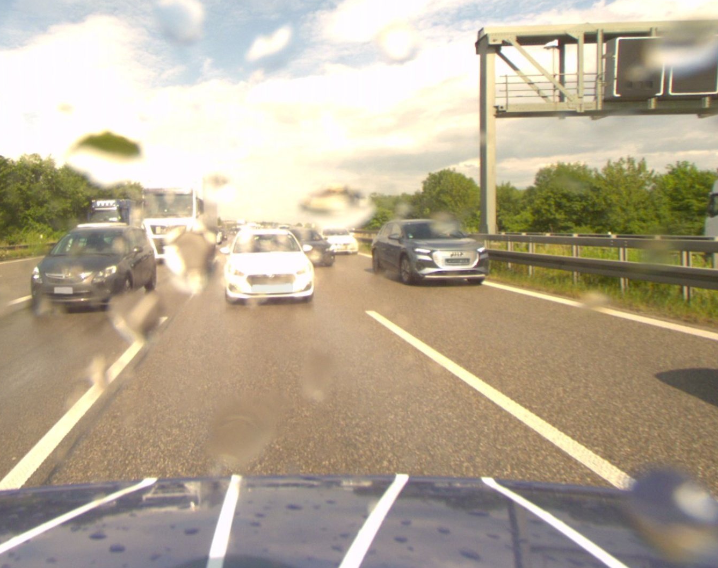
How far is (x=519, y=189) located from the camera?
2791 inches

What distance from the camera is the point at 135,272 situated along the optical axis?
9543mm

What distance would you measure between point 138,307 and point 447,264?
7.14m

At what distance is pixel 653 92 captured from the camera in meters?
17.7

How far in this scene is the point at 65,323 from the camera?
7.92 metres

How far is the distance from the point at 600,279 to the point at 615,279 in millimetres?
264

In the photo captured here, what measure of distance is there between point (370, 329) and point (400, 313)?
5.42 ft

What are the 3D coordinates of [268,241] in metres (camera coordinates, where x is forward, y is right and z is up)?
(11.14, -2.15, 0.99)

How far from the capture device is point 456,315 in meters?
9.31

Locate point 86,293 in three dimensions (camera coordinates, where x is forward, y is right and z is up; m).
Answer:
(7.81, -4.81, -0.22)

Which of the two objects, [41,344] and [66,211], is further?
[66,211]

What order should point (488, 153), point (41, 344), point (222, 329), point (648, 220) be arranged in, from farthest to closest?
point (648, 220), point (488, 153), point (222, 329), point (41, 344)

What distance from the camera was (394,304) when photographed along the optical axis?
10346mm

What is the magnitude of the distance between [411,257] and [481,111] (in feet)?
24.9

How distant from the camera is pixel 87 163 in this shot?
49631mm

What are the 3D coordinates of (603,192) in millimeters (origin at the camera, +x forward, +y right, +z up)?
(53179, 22157, 9060)

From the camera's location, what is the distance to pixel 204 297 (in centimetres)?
1096

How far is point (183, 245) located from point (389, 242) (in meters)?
10.3

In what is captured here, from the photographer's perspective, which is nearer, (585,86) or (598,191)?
(585,86)

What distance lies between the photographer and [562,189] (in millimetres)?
55429

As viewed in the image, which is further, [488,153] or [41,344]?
[488,153]

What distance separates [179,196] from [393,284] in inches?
436

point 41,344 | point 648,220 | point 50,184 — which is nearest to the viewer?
point 41,344
